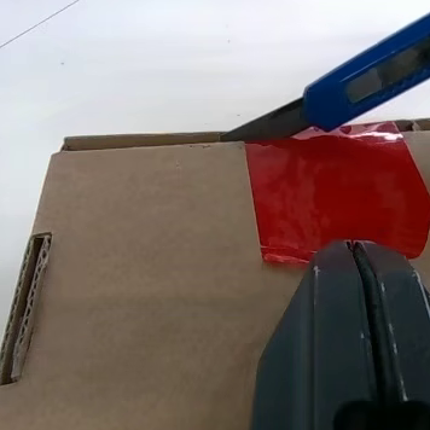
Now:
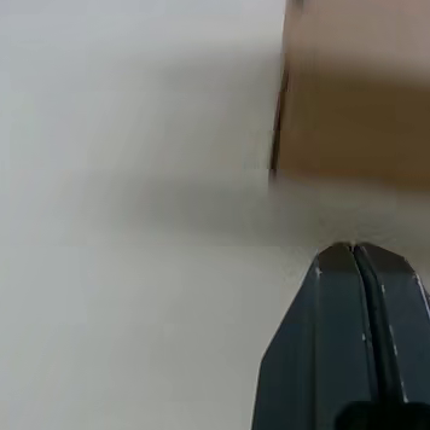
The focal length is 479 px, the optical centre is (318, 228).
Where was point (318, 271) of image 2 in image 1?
on the gripper
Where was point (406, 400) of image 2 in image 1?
on the gripper
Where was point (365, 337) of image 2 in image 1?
on the gripper
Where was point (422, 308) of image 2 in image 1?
on the gripper
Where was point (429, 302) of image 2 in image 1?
on the gripper
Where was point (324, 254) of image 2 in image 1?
on the gripper
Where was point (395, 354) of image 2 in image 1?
on the gripper
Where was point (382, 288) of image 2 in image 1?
on the gripper
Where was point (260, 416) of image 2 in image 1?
on the gripper
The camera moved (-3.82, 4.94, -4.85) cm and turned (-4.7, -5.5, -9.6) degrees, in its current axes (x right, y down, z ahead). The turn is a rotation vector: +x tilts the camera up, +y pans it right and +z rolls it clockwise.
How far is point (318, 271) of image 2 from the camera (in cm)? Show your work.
Same point in image 1: it moves with the camera, so can't triangulate
Depth ≈ 7.5 cm
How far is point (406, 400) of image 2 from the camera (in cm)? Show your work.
Same point in image 1: it moves with the camera, so can't triangulate
Depth ≈ 5.5 cm
